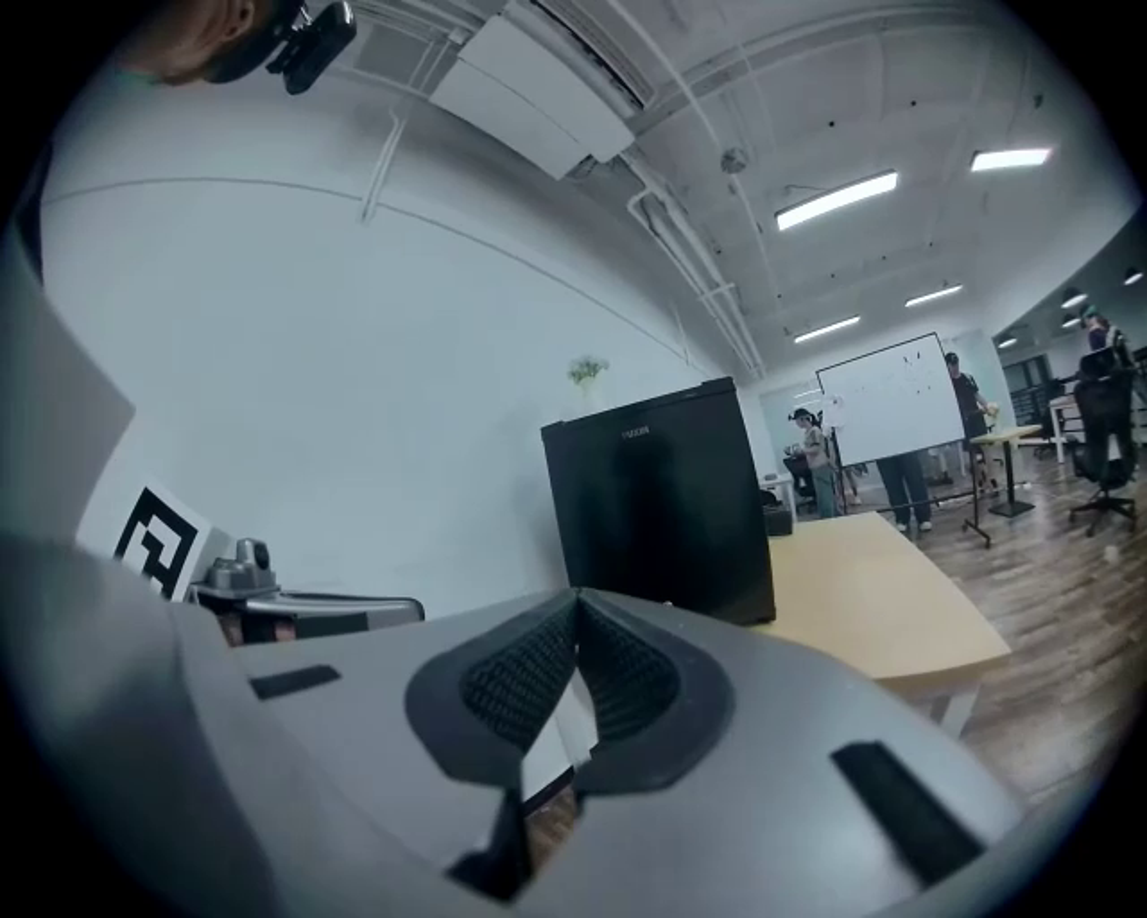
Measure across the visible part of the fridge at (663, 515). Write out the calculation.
Real size ~ 39.9 cm
Opposite edges: (560, 534), (758, 498)
Size in the image = sqrt((758 - 560)**2 + (534 - 498)**2) = 201 px
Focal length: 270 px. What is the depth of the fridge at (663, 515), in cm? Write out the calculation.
Distance = focal length * real size / size in the image = 270 * 39.9 / 201 = 53.6 cm
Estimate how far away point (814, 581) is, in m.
0.52
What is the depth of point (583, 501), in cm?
55.5
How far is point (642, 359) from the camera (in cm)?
175.3
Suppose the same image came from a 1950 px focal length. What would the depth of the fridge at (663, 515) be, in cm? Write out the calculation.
Distance = focal length * real size / size in the image = 1950 * 39.9 / 201 = 387.1 cm
